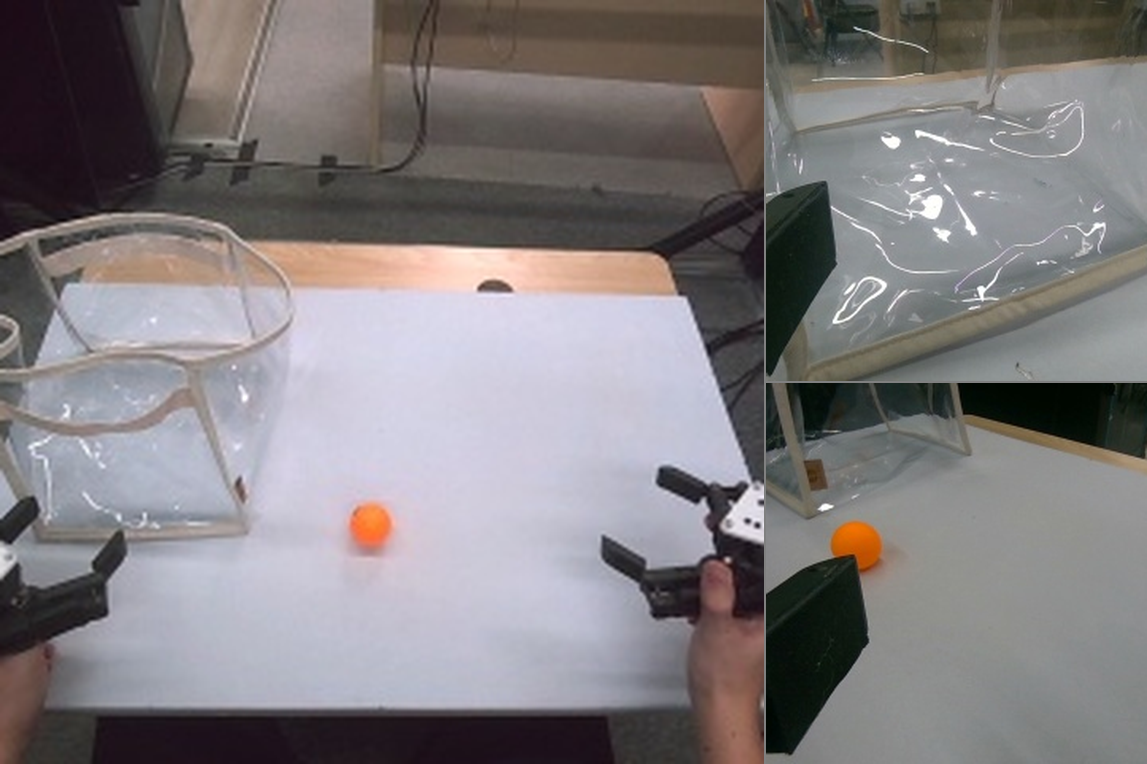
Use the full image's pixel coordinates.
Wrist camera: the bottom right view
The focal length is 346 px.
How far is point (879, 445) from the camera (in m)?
0.532
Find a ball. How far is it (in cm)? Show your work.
Position in the image: (857, 544)
Edge pixels: (834, 530), (881, 557)
Size in pixels = √((881 − 834)² + (557 − 530)²) = 54 px
Real size ≈ 4.2 cm
Distance from the camera = focal length × real size / size in pixels = 346 × 4.2 / 54 = 26.9 cm
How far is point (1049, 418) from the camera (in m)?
1.525
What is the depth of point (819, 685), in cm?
7.0
